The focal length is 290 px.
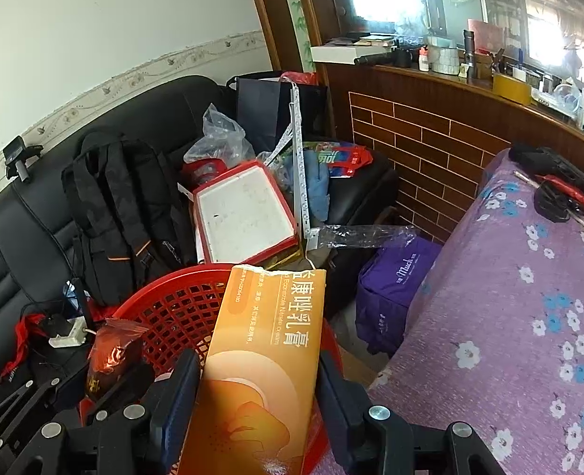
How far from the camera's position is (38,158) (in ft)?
2.384

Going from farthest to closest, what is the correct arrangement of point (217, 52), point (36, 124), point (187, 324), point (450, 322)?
point (217, 52), point (36, 124), point (187, 324), point (450, 322)

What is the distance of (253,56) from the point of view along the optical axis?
1.247 m

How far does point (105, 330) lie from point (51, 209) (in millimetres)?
846

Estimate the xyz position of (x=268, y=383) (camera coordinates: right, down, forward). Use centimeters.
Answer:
(-0.8, 5.3, 9.7)

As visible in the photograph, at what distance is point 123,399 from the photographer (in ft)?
0.384

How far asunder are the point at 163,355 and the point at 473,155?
2.716 ft

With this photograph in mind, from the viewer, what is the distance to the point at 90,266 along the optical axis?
65.0 centimetres

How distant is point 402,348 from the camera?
0.214m

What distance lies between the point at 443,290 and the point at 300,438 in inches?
8.61

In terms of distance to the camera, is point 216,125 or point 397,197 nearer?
point 216,125

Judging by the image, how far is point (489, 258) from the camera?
261 millimetres

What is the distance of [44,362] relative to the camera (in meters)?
0.576

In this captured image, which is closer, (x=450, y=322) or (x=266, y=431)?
(x=266, y=431)

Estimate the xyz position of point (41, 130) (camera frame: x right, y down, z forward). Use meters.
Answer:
(-0.900, -0.455, 0.727)

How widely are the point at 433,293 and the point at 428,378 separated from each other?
9.6 cm

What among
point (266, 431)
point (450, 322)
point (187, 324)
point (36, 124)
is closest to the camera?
point (266, 431)

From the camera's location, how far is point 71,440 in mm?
49

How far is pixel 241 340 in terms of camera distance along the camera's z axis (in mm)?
110

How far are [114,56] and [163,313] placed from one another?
114.7 centimetres

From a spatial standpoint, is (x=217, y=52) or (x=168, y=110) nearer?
(x=168, y=110)

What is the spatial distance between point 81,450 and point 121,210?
26.17 inches

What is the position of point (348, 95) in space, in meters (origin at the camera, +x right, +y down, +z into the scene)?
(0.211, -0.509, 0.936)
